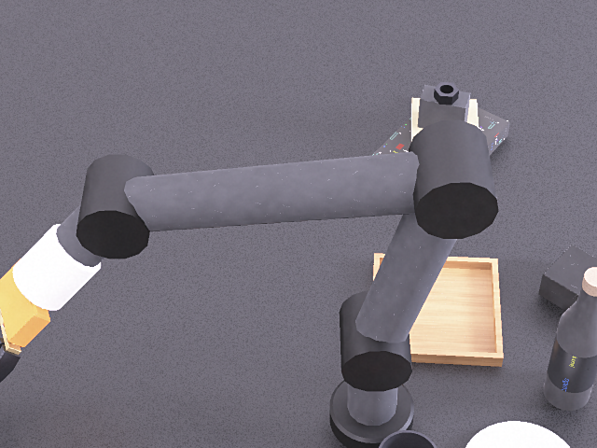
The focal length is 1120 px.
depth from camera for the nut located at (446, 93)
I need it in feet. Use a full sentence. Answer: Relative to the camera, the nut located at (446, 93) sits at a depth of 5.5 feet.
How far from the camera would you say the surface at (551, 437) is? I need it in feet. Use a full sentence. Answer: Measured from the camera, the surface at (551, 437) is 4.6 feet away.
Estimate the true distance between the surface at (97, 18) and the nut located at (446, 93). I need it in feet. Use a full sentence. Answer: The vector from the surface at (97, 18) to the nut located at (446, 93) has a length of 2.3 feet.
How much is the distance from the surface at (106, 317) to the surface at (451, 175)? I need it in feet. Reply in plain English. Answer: Straight-line distance, the surface at (106, 317) to the surface at (451, 175): 2.2 feet.
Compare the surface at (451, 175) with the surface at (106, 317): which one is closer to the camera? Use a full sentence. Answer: Between the surface at (106, 317) and the surface at (451, 175), the nearer to the camera turns out to be the surface at (451, 175).
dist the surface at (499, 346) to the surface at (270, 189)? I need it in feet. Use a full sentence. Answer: The estimated distance from the surface at (270, 189) to the surface at (499, 346) is 1.6 feet.
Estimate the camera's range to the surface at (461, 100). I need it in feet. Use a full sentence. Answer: The distance between the lens and the surface at (461, 100) is 5.5 feet.
